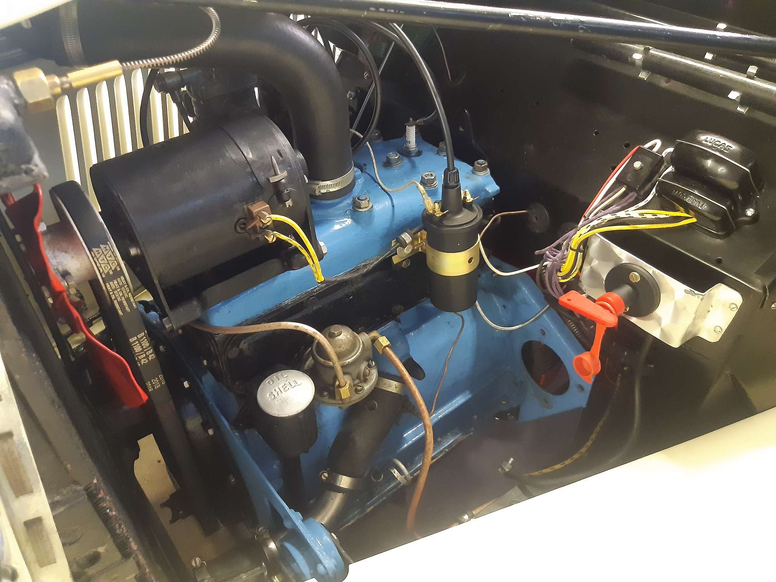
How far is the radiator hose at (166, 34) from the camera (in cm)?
56.8
